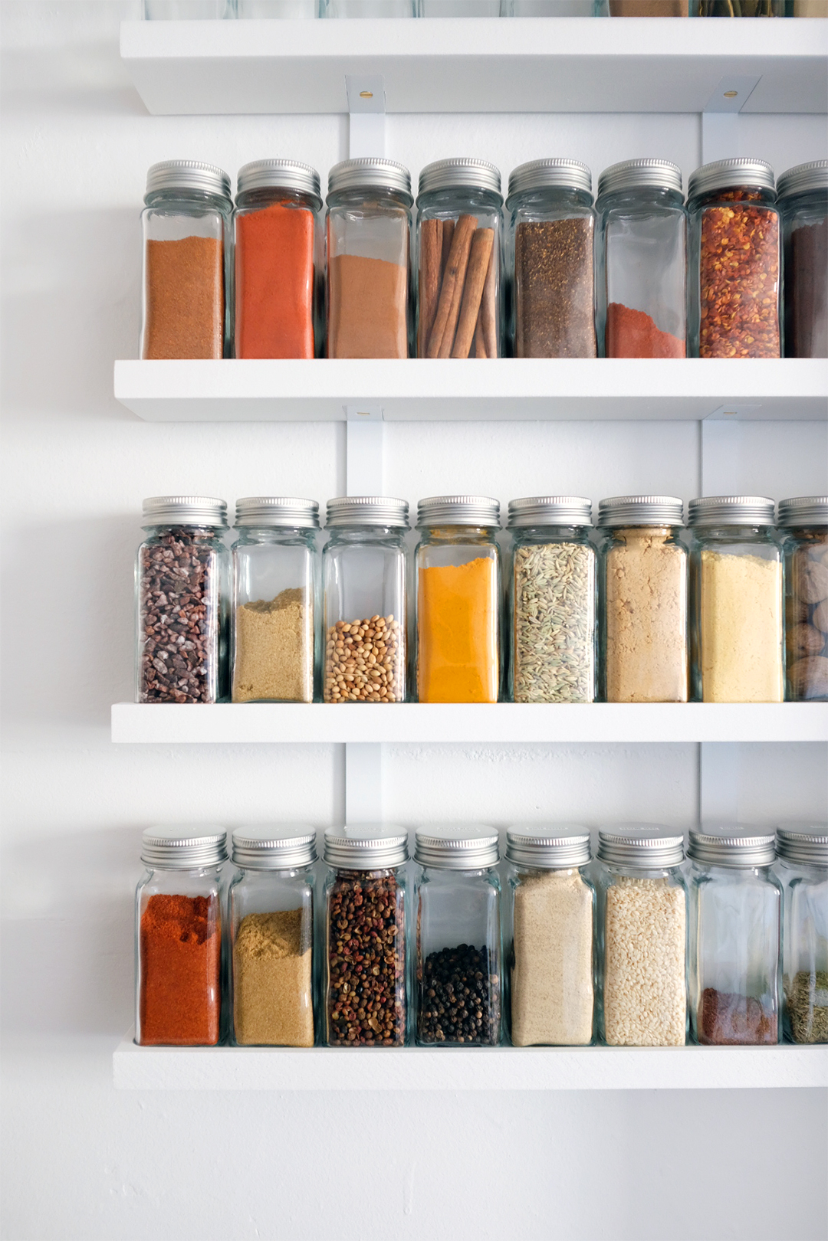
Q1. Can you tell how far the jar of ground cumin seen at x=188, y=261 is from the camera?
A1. 22.9 inches

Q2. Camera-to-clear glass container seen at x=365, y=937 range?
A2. 22.4 inches

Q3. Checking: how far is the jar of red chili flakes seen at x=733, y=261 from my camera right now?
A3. 22.7 inches

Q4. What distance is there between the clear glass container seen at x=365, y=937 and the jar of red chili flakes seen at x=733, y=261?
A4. 15.7 inches

